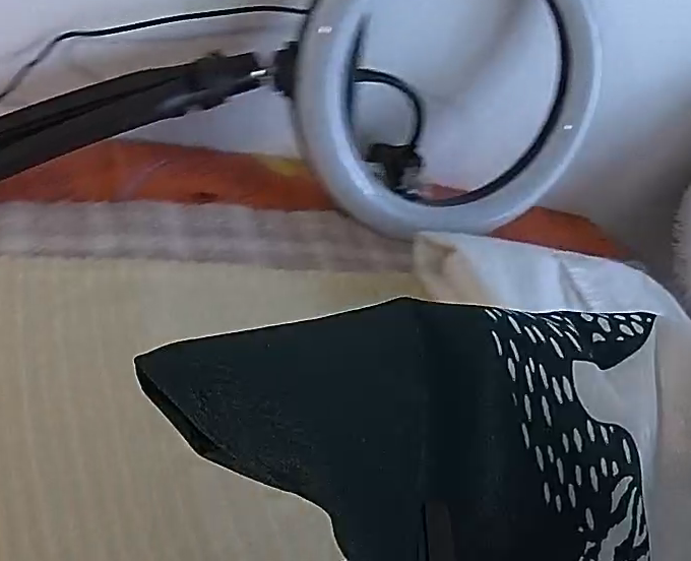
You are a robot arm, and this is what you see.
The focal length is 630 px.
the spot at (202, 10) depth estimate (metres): 0.364
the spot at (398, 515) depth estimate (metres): 0.106
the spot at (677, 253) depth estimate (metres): 0.729
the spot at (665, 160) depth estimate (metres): 0.704
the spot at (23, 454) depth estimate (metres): 0.226
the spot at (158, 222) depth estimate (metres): 0.363
